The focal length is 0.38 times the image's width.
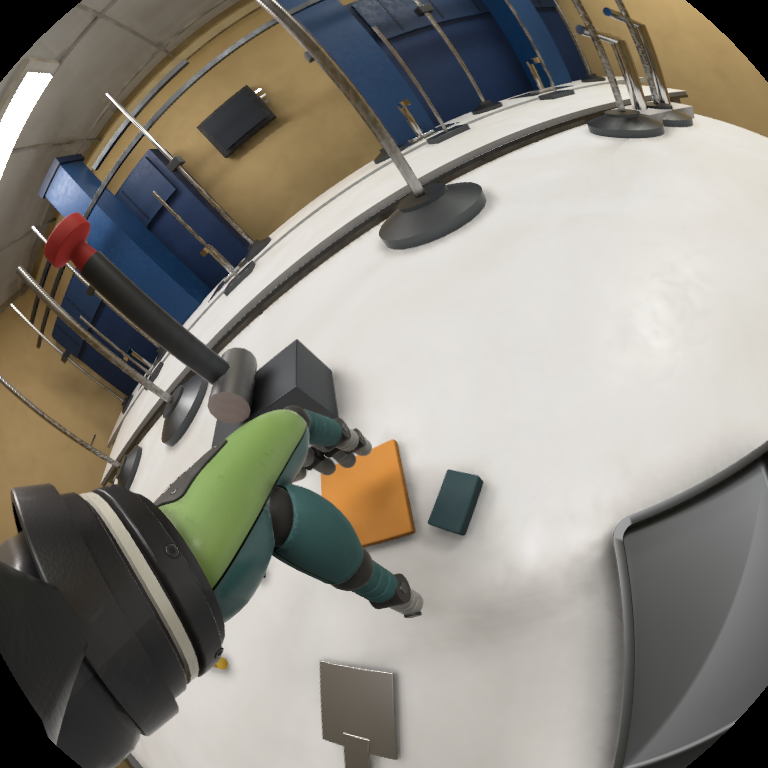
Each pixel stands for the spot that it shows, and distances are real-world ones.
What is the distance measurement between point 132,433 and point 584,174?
2.486 meters

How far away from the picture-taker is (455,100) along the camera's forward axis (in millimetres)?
1911

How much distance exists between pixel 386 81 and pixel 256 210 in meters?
2.060

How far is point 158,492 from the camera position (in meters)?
0.613

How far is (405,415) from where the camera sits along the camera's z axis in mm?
319

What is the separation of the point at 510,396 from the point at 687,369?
0.601ft

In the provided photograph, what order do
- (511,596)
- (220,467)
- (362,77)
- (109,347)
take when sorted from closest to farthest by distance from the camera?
(220,467), (511,596), (362,77), (109,347)

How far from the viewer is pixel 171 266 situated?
2.119m

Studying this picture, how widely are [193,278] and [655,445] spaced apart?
10.690 ft

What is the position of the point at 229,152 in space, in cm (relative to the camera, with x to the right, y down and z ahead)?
(-164.1, -245.9, 213.4)

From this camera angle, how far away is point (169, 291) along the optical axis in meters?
2.139

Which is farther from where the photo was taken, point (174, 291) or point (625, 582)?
point (174, 291)

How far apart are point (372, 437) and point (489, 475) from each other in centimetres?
14.1

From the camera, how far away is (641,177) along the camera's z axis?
0.302 meters

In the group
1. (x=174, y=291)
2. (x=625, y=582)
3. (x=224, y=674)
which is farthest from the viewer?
(x=174, y=291)

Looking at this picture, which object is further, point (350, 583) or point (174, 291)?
point (174, 291)

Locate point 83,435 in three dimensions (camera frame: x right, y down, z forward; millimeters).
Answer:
(-3993, 684, 2400)

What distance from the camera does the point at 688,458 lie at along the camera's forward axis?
0.440 feet

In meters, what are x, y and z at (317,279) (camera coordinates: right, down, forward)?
(-0.175, -0.275, 0.727)

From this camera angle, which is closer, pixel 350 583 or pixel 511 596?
pixel 350 583

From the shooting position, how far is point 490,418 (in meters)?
0.261

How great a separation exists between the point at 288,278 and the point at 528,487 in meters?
1.154

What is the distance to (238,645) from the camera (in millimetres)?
238
